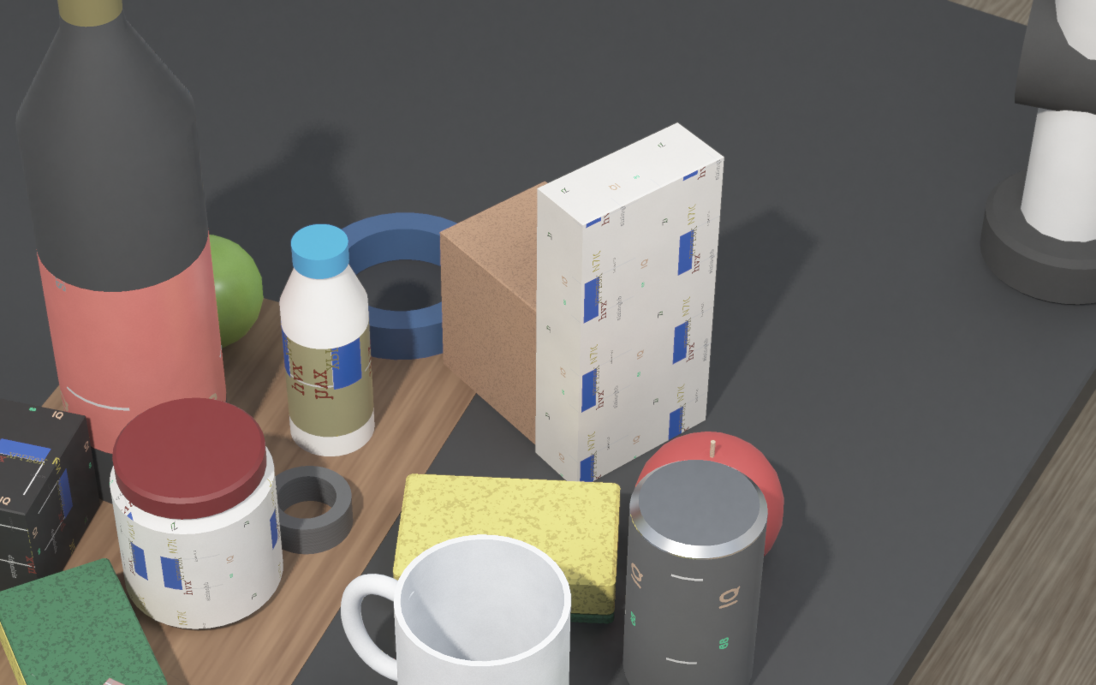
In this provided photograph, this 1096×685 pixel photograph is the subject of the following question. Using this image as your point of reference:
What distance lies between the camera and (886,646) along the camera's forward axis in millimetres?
1257

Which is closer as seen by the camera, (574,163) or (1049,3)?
(1049,3)

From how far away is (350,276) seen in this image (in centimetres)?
129.8

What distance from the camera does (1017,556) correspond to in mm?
2336

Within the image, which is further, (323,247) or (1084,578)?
(1084,578)

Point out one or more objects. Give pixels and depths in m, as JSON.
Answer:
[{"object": "can", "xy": [693, 575], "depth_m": 1.149}]

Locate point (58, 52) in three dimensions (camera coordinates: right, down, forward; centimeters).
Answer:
(-23.4, -13.9, 116.5)

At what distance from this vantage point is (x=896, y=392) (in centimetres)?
140.2

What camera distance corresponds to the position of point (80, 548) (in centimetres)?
130.3

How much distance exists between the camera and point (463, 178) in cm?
154.8

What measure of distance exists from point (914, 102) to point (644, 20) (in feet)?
0.654

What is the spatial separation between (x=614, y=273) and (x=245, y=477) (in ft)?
0.707

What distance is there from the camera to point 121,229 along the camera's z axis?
119.7 centimetres

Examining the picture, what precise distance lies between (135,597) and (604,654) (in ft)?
0.801

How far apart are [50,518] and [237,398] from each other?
16.6 centimetres

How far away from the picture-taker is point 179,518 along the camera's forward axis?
1.204 metres

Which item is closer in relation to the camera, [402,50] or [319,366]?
[319,366]

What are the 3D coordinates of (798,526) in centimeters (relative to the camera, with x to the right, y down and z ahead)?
(13.6, 10.0, 132.1)
